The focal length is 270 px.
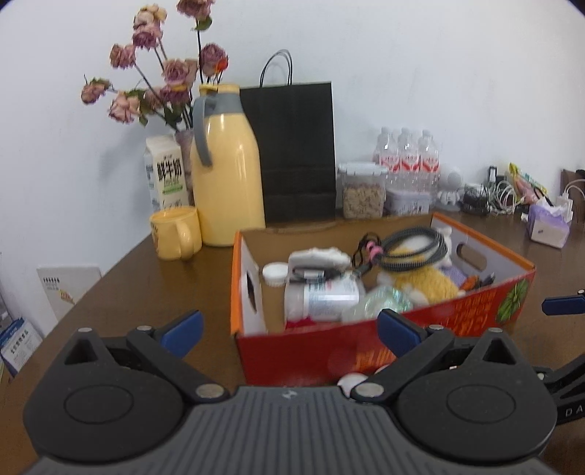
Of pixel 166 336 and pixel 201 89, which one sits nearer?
pixel 166 336

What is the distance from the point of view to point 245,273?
0.295 m

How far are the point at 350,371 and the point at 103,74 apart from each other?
97.6cm

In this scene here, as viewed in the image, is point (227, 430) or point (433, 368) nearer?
point (227, 430)

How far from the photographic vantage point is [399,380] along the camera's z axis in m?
0.064

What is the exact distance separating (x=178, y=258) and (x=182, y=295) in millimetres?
135

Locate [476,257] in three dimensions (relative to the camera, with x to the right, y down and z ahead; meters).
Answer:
(0.263, 0.019, 0.320)

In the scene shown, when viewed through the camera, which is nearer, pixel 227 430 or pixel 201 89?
pixel 227 430

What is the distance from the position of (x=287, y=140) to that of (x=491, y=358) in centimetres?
59.4

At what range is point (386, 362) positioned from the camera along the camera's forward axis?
0.210 metres

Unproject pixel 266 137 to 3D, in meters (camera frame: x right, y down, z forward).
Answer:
(-0.055, -0.246, 0.592)

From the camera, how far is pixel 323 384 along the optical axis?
0.677 ft

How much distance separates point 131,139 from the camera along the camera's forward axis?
2.190ft

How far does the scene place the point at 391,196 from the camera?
0.638 meters

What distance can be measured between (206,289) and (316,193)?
0.363 m

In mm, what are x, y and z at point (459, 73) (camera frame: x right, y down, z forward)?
(522, -527, 598)

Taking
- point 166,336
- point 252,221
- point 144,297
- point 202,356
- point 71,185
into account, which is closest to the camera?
point 166,336

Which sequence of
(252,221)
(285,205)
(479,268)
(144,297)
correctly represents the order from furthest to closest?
(285,205) > (252,221) > (144,297) > (479,268)

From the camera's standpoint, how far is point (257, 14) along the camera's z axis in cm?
54.6

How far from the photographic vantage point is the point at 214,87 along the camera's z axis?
420 mm

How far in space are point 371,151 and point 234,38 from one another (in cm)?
49.8

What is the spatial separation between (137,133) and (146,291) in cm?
54.5

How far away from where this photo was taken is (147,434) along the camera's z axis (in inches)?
1.57
